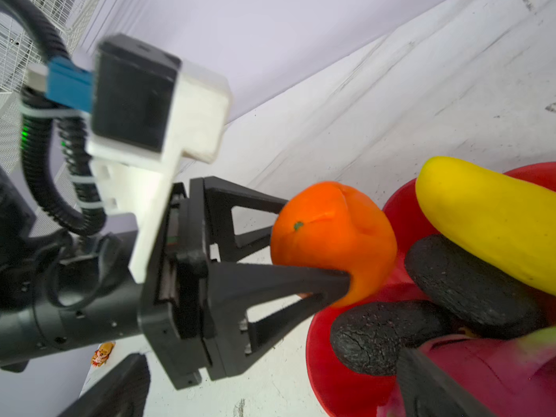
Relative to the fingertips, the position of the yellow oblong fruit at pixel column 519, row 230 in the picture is higher.
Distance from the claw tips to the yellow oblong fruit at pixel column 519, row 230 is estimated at 6.7 in.
